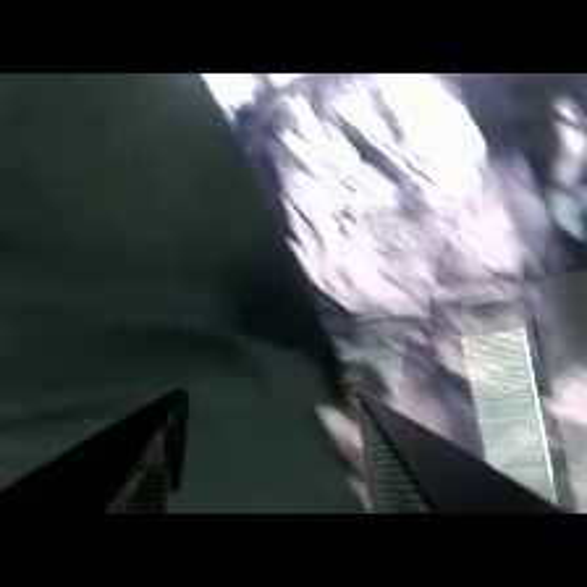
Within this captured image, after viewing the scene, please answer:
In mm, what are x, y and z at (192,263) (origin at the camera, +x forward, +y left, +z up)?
(197, 21, 20)

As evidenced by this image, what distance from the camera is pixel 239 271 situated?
0.641ft

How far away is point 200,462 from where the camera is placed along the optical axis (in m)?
0.271

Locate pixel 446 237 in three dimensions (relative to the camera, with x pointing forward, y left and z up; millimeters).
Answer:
(174, -55, 26)

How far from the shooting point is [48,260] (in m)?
0.206

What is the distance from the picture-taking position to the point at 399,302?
0.633ft

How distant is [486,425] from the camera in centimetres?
22.4

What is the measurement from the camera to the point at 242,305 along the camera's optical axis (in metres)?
0.205

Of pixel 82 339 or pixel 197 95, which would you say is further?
pixel 82 339

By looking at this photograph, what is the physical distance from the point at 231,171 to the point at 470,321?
89 millimetres

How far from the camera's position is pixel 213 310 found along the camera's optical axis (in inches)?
8.22

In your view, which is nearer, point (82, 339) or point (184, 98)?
point (184, 98)

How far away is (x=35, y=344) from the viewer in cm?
23.6

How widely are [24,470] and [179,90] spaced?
213 millimetres

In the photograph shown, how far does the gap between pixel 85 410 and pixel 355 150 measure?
6.40 inches

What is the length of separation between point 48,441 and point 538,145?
232 millimetres

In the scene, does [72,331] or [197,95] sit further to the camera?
[72,331]

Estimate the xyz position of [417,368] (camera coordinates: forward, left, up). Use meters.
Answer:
(0.211, -0.057, -0.015)

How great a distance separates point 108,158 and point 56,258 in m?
0.046

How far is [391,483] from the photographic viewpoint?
13.3 cm

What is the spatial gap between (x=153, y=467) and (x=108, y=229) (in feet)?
0.290
